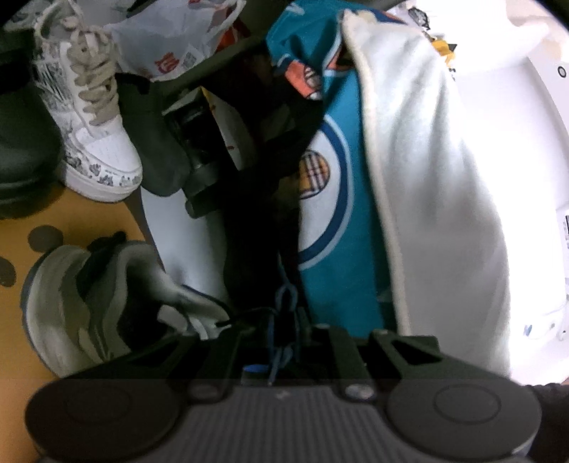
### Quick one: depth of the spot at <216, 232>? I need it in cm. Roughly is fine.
about 51 centimeters

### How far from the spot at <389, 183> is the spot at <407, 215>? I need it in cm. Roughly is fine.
about 4 centimeters

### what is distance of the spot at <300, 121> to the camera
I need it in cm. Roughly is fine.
about 27 centimeters

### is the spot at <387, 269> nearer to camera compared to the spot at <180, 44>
yes

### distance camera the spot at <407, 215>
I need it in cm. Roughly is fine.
about 25 centimeters

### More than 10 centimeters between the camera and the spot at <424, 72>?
yes

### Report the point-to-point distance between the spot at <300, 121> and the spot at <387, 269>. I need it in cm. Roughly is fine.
about 19 centimeters

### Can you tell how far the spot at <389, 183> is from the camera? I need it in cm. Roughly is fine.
about 25 centimeters

